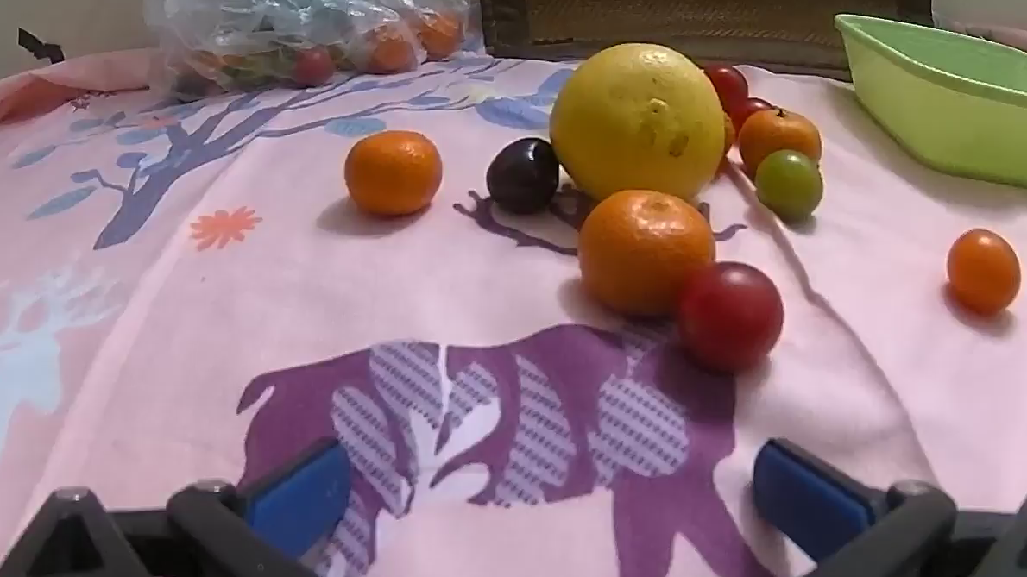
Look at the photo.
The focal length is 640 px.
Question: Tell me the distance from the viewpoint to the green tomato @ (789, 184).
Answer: 0.230 m

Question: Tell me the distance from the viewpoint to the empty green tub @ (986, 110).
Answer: 0.247 m

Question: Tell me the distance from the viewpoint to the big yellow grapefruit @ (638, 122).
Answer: 0.212 m

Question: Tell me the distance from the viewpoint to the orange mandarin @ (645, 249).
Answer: 0.178 m

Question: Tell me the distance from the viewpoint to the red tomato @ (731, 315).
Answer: 0.160 m

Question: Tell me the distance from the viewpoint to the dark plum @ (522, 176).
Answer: 0.235 m

